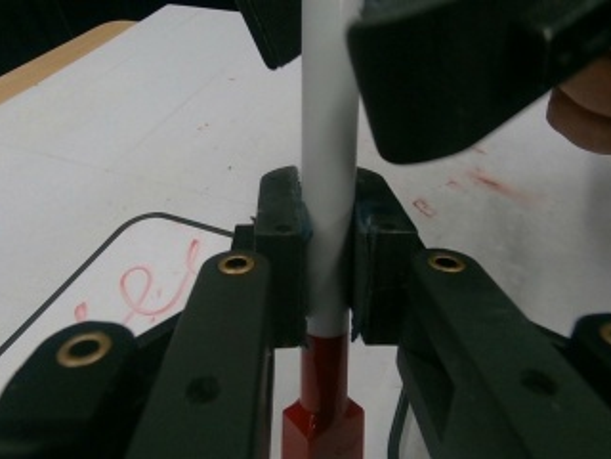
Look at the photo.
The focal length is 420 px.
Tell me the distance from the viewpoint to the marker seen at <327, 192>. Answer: Approximately 8.0 cm.
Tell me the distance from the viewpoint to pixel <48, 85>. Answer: Approximately 35.6 cm.
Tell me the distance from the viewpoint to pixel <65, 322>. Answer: Approximately 17.8 cm.
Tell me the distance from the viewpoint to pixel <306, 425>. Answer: Approximately 9.1 cm.
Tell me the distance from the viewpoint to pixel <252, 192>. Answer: Approximately 24.1 cm.
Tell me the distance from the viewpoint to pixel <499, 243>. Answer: Approximately 20.5 cm.
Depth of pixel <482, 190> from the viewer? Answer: It's about 23.4 cm away.
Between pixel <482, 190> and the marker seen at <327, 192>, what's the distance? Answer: Roughly 18.1 cm.
